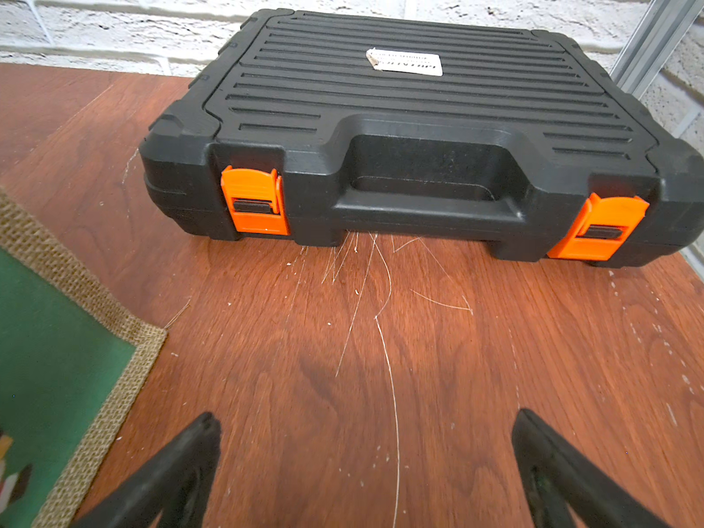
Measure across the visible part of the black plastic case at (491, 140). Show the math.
Physical size ≈ 34.8 cm
Edges: (158, 117), (699, 155)
Size in the image = √((699 - 158)² + (155 - 117)²) = 542 px
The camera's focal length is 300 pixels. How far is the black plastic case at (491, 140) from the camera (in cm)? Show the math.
Depth = focal length · physical size / size in the image = 300 · 34.8 / 542 = 19.3 cm
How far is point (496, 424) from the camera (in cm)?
15.6
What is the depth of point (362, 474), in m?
0.140
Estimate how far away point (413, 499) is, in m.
0.136
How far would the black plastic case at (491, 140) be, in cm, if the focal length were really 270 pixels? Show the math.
Depth = focal length · physical size / size in the image = 270 · 34.8 / 542 = 17.3 cm
